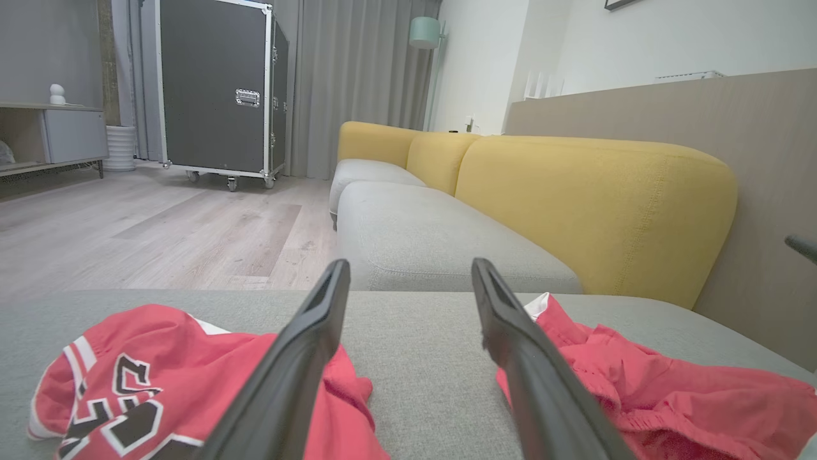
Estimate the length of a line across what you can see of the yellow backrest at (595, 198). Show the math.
Real size ~ 40.8 cm
Edges: (582, 286), (604, 140)
Size in pixels = sqrt((604 - 582)**2 + (286 - 140)**2) = 148 px
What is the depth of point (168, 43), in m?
1.941
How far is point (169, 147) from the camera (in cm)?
214.4
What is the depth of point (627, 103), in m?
1.082
